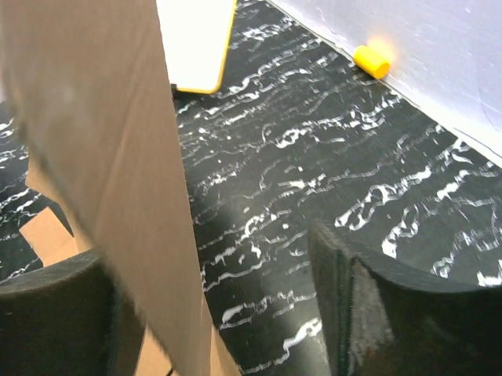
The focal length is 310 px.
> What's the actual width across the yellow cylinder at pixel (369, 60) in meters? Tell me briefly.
The real width of the yellow cylinder at pixel (369, 60) is roughly 0.032 meters.
